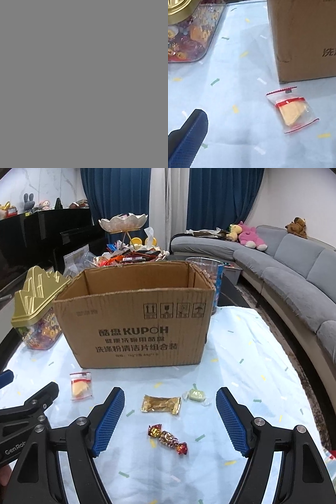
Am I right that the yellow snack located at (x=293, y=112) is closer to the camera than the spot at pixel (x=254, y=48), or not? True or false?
true

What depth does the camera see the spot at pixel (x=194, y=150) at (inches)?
about 3.8 inches

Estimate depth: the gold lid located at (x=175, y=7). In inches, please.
about 8.7 inches

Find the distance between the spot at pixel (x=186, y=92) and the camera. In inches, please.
about 10.4 inches

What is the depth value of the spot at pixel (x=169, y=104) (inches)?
about 10.1 inches

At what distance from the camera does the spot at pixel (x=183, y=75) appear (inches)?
about 11.2 inches

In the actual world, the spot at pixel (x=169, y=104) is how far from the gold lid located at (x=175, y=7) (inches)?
about 5.4 inches

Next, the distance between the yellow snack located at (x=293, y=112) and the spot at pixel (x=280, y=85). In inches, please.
about 1.9 inches

